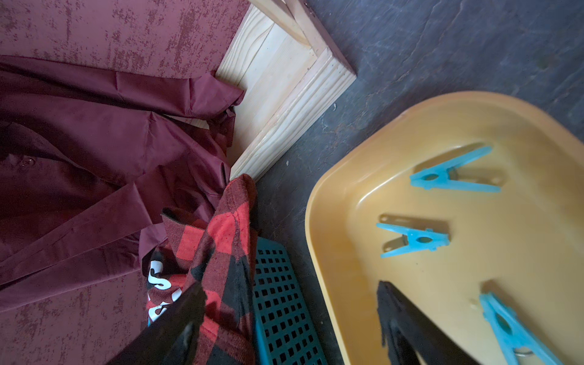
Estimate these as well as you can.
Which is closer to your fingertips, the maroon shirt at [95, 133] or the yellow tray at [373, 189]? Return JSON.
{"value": "yellow tray"}
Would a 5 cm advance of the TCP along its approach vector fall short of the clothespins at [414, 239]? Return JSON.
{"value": true}
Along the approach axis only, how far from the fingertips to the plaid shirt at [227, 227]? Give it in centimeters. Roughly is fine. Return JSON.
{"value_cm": 9}
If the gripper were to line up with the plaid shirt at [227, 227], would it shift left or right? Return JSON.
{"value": "left"}
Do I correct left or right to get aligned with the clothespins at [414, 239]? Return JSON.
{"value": "right"}
